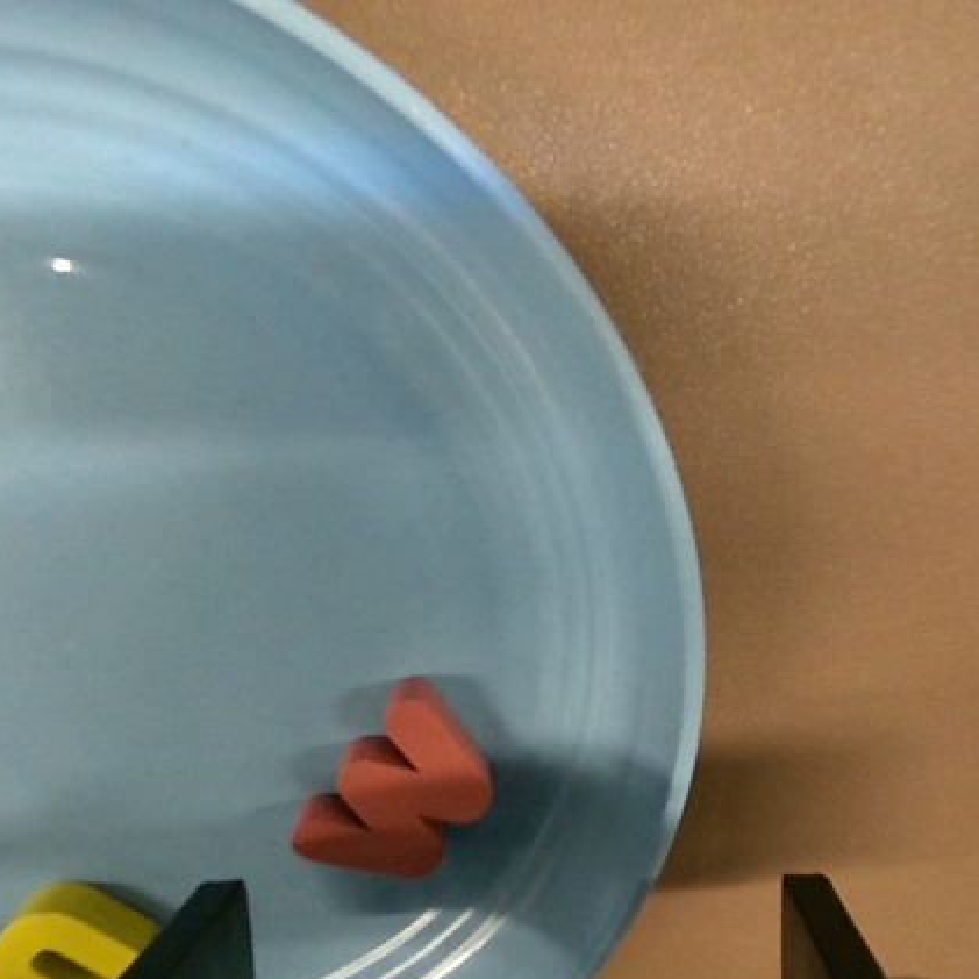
Where's the light blue plate at (177,419) relative to the claw, left or right? left
Is 20 cm more than the distance from the fingertips to the yellow letter at (63,940)? Write 1 for yes and 0 for no. 1
Is the gap between the fingertips and the red letter at (394,815) smaller than 5.3 cm? Write 1 for yes and 0 for no. 1
